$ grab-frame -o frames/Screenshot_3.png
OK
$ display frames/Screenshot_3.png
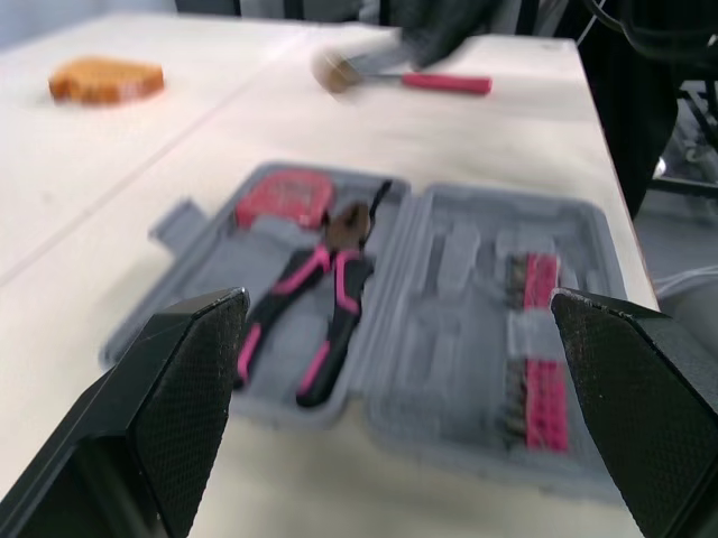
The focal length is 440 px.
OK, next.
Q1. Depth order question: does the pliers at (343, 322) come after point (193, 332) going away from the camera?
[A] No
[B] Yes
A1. B

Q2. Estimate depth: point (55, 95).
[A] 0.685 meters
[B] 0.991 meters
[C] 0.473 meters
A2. C

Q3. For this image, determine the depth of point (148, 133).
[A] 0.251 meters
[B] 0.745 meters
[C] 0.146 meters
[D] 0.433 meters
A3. D

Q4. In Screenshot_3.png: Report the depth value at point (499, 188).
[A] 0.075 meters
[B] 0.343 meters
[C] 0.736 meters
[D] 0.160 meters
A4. B

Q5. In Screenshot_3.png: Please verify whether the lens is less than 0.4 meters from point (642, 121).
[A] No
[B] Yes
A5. A

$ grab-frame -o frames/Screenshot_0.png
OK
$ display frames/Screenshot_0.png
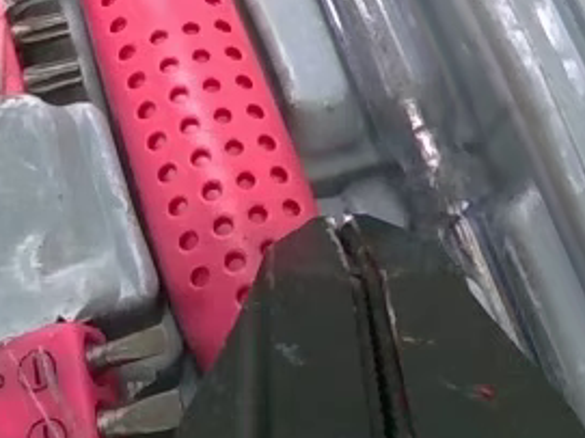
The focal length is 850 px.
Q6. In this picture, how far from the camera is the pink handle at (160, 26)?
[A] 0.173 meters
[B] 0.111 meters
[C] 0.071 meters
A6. B

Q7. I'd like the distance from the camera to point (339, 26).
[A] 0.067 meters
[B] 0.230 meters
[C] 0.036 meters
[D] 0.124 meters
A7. D

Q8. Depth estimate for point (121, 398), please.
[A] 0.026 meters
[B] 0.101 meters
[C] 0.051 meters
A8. B

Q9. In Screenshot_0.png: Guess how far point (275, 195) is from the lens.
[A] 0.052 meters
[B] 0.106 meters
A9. B

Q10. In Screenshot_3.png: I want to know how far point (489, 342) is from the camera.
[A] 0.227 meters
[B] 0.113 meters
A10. A

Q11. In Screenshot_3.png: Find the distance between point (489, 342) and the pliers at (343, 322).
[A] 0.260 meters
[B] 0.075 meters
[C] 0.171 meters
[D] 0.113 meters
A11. B

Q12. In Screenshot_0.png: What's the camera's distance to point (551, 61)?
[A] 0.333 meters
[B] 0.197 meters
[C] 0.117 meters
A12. C

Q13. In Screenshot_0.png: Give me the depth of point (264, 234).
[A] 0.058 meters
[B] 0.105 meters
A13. B

